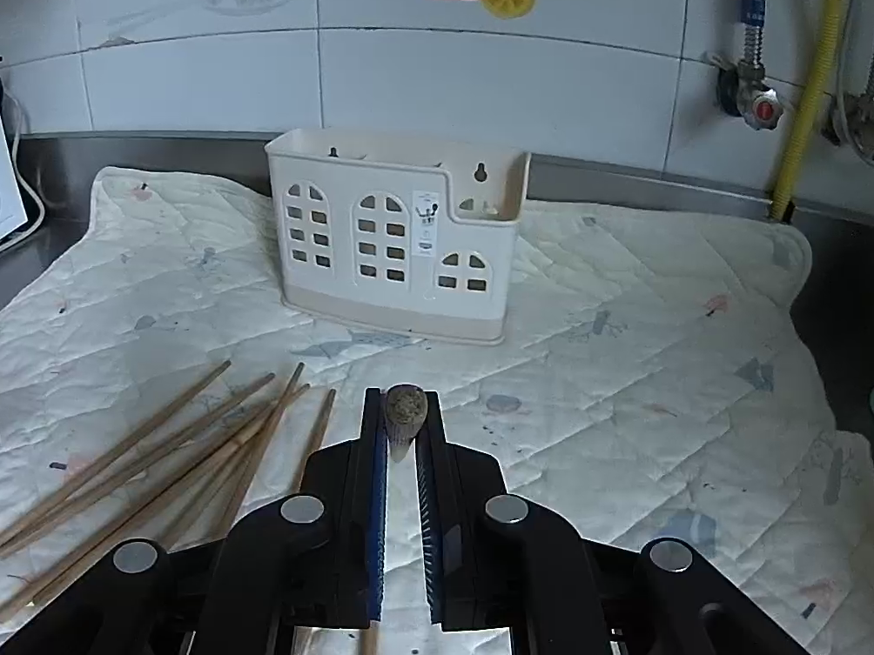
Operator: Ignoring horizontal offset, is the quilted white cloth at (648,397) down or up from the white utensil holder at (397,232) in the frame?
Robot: Down.
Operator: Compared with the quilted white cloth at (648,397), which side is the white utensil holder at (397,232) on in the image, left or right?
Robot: Left.
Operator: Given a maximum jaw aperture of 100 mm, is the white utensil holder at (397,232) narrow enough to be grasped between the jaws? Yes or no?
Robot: No.
